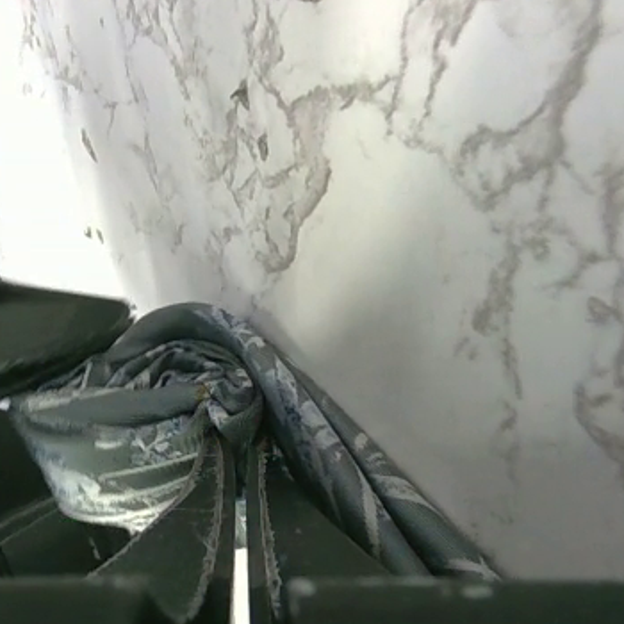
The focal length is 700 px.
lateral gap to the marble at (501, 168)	right: 28 mm
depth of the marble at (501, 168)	75 mm
